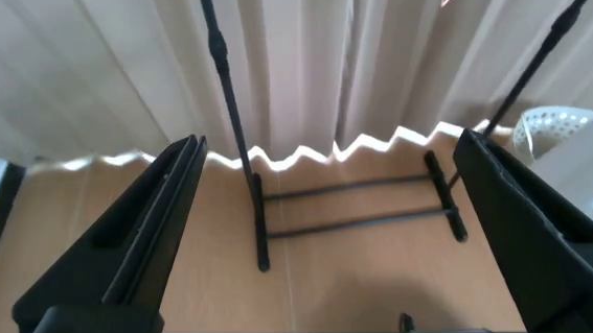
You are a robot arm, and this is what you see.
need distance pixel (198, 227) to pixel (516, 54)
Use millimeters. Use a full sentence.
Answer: The distance separating pixel (198, 227) and pixel (516, 54) is roughly 1309 mm.
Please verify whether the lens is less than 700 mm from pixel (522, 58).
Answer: no
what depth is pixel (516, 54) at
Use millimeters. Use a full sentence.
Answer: The distance between the lens and pixel (516, 54) is 1133 mm.
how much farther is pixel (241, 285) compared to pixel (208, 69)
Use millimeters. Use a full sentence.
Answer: The distance from the camera to pixel (241, 285) minus the distance to pixel (208, 69) comes out to 206 mm.
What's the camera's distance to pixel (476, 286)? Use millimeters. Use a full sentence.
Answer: Along the camera's viewing axis, pixel (476, 286) is 1185 mm out.
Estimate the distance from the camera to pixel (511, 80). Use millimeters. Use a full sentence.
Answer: Along the camera's viewing axis, pixel (511, 80) is 1242 mm out.
